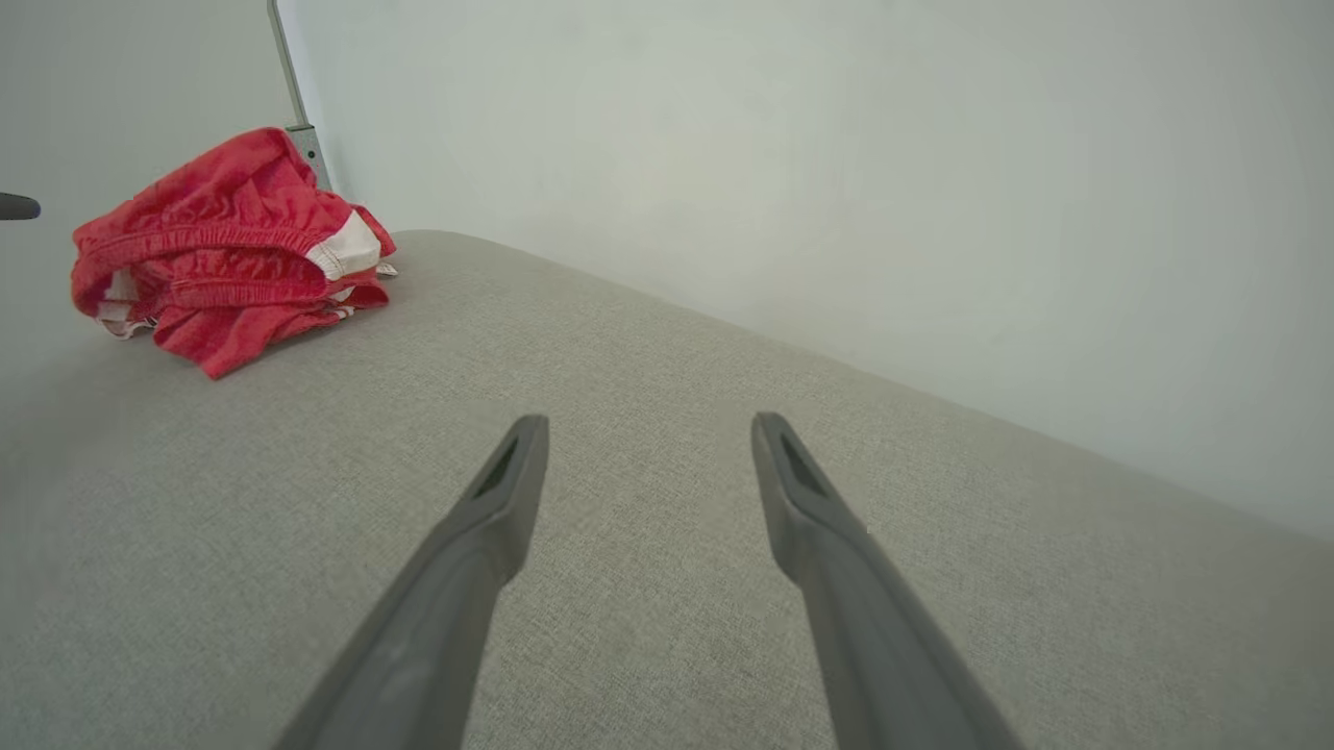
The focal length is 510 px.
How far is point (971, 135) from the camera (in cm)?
39.5
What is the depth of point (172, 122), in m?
0.718
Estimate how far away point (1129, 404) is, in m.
0.416
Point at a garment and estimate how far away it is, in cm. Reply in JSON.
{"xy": [220, 251], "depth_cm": 31.4}
